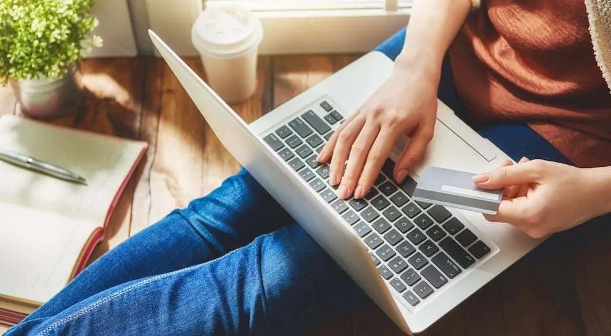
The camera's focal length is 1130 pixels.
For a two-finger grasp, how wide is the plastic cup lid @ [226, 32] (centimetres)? Around 8.8 cm
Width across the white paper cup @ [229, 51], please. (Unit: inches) Around 2.9 in
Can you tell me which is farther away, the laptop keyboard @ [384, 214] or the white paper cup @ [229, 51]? The white paper cup
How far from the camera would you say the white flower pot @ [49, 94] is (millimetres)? Around 1406 mm
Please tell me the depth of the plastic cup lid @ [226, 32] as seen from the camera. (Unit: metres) Around 1.391 m
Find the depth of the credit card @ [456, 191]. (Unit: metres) Around 1.082 m
